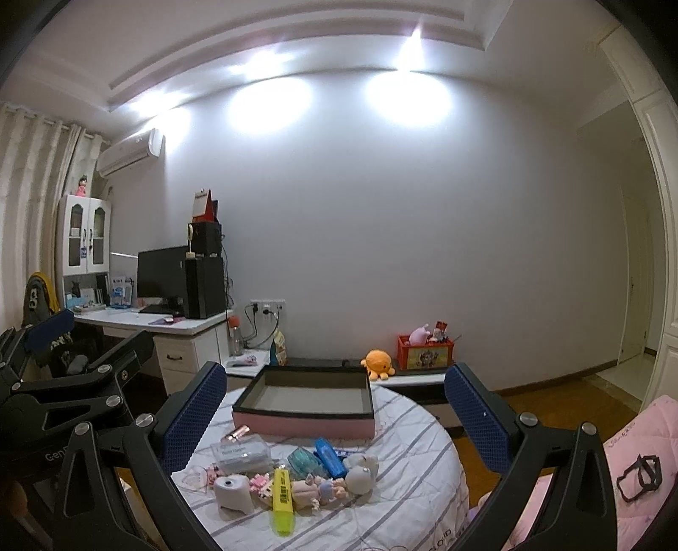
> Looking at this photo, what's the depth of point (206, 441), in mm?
398 mm.
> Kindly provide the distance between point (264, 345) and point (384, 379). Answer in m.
0.848 m.
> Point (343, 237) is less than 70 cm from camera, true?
No.
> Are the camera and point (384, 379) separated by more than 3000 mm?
No.
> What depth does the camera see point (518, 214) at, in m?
1.518 m.
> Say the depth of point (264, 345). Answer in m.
1.722 m.
